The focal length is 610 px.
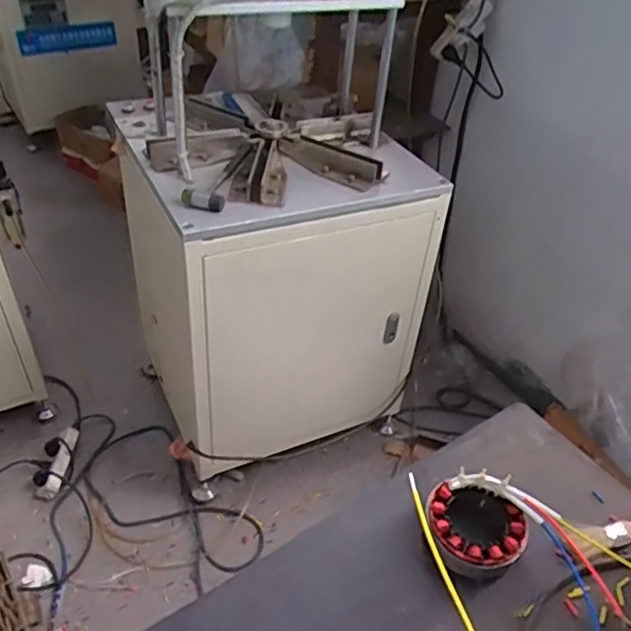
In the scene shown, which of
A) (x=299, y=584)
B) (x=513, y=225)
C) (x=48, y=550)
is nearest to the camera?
(x=299, y=584)

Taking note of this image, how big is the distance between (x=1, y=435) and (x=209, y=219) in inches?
35.97

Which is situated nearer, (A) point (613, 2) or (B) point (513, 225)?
(A) point (613, 2)

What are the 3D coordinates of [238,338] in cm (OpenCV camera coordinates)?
(-15.2, 4.5, 120.2)

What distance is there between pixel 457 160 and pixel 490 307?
467mm

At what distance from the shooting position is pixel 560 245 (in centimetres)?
180.3

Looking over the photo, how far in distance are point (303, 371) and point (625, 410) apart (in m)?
0.662

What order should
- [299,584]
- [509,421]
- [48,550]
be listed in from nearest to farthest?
[299,584] → [509,421] → [48,550]

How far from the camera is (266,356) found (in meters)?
1.266

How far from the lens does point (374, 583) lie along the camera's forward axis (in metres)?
0.522

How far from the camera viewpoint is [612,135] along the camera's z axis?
5.329 feet

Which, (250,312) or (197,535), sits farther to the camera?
(197,535)

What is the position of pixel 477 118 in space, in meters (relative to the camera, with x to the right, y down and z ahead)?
(0.439, -0.534, 1.653)

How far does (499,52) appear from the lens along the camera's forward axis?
5.013 ft

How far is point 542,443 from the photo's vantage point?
25.49 inches

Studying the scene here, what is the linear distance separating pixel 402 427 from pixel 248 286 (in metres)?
0.745

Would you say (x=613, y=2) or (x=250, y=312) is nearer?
(x=250, y=312)

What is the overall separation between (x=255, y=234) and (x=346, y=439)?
73.7cm

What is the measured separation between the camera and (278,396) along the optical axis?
52.96 inches

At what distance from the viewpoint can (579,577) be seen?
53.0 cm

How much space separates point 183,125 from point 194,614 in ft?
2.722

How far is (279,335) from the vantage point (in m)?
1.243

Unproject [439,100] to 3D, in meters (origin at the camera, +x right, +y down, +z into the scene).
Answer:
(0.340, -0.591, 1.675)
